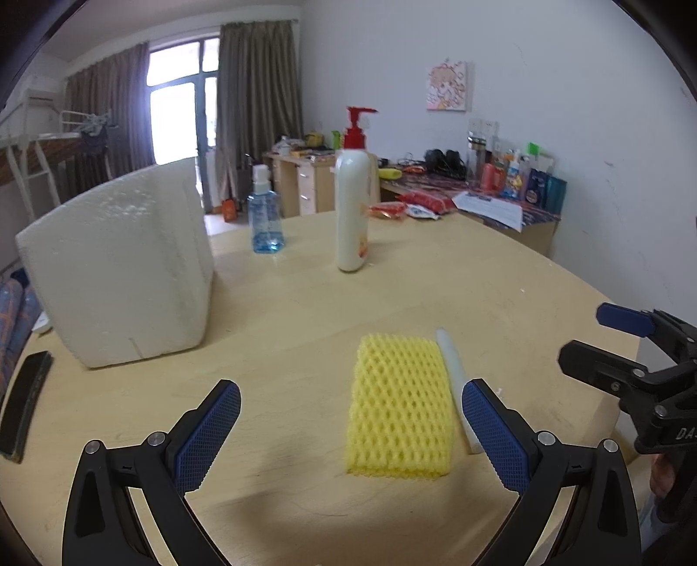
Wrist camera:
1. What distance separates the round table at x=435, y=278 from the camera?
32.2 cm.
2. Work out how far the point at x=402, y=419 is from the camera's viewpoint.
15.0 cm.
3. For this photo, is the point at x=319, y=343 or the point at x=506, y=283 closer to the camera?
The point at x=319, y=343.
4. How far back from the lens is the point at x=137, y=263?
15.2 cm.
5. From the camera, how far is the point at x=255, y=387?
18.8 cm.
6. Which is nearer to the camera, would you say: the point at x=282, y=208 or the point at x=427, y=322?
The point at x=427, y=322.
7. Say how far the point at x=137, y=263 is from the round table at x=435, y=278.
31.4 cm.
